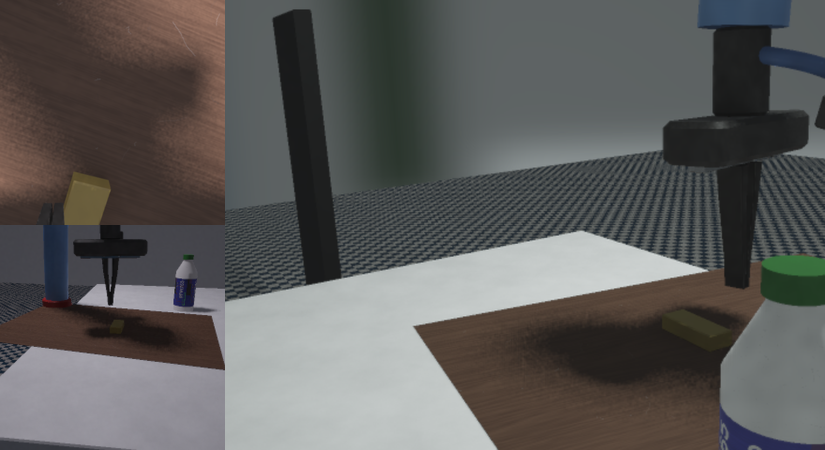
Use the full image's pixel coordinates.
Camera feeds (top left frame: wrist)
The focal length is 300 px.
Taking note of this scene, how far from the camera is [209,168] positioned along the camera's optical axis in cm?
21.6

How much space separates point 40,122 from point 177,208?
11.8 cm

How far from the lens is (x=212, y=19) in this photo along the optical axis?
0.628ft

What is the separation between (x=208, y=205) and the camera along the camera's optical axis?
0.733ft

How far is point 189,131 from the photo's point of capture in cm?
20.8

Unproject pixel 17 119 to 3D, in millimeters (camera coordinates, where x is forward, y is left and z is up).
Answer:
(190, 63, -5)

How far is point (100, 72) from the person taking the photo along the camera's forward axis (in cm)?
19.0

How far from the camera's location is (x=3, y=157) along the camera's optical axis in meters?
0.195

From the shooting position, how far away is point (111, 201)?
213mm

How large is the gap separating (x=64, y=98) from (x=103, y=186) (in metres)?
0.063

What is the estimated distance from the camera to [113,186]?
0.690 ft

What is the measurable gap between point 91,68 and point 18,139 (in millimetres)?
68

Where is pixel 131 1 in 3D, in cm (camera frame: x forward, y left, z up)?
(18.2, -1.1, 6.8)

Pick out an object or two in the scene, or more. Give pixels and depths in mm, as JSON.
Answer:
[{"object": "block", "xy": [85, 204], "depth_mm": 194}]
